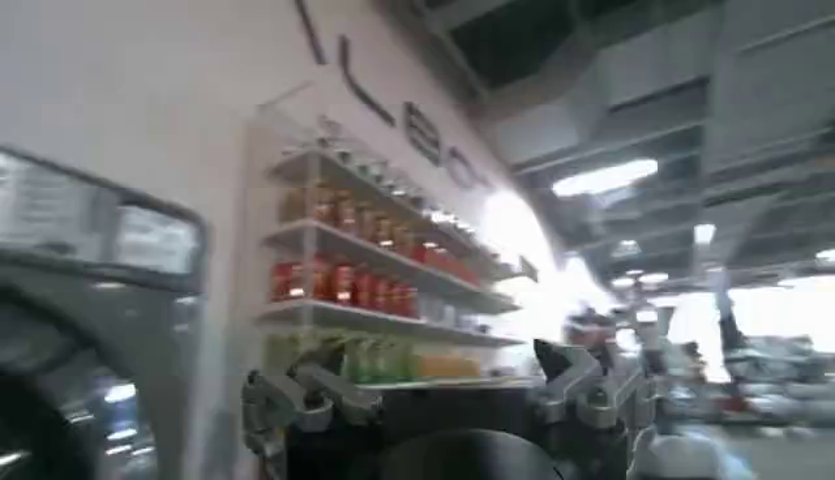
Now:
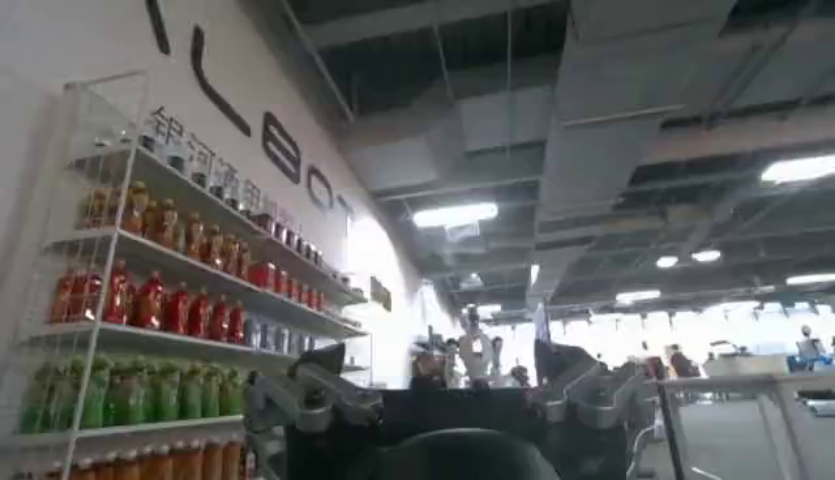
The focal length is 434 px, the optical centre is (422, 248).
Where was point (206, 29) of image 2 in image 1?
[351, 37]
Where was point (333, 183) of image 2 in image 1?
[472, 161]
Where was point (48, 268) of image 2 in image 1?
[266, 257]
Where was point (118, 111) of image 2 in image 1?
[295, 121]
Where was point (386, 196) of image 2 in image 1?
[525, 168]
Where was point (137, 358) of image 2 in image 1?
[337, 329]
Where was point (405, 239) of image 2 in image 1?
[548, 210]
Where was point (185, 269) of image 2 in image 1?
[363, 252]
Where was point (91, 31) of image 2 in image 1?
[268, 57]
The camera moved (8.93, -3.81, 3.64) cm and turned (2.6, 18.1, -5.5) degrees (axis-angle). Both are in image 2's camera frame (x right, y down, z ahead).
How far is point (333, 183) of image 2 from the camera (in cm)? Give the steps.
In image 1: (472, 161)
Lens distortion: small
Corrected for the turn = (472, 161) rotated by (-2.6, -18.1, 5.5) degrees = (341, 179)
Parallax in x = 341 - 333 = 8 px, too small to triangulate
Depth ≈ 440.2 cm
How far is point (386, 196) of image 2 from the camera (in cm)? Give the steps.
In image 1: (525, 168)
Lens distortion: small
Corrected for the turn = (525, 168) rotated by (-2.6, -18.1, 5.5) degrees = (392, 194)
Parallax in x = 392 - 386 = 6 px, too small to triangulate
Depth ≈ 573.6 cm
